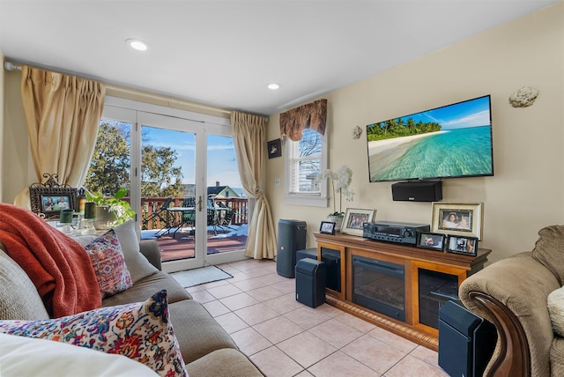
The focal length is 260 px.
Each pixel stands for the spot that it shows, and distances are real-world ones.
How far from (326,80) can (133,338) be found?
9.92ft

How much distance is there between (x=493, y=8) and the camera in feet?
5.98

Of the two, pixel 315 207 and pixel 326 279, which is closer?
pixel 326 279

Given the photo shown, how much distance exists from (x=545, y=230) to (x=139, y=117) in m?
4.02

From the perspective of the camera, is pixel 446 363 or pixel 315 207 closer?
pixel 446 363

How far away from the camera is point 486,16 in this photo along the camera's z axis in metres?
1.90

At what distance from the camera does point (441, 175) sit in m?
2.20

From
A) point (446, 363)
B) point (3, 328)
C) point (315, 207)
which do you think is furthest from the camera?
point (315, 207)

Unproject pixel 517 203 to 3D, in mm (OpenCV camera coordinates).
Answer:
(1734, 107, 1909)

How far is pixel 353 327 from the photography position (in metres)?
2.17

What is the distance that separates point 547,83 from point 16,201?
4526 millimetres

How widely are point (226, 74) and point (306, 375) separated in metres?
2.81

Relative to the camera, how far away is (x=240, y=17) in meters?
1.92

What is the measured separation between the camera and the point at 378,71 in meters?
2.76

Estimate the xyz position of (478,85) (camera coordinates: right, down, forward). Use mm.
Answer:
(1601, -834, 2109)

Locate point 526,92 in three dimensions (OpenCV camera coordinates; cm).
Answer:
(176, -69, 187)

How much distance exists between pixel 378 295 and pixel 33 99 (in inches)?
150

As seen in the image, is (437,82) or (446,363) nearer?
(446,363)

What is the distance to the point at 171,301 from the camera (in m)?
1.54

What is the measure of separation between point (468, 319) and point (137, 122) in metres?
3.77

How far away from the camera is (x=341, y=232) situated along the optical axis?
2.75 meters

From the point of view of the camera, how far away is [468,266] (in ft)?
5.65

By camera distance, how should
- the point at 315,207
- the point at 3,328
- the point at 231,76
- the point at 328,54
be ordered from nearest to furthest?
1. the point at 3,328
2. the point at 328,54
3. the point at 231,76
4. the point at 315,207
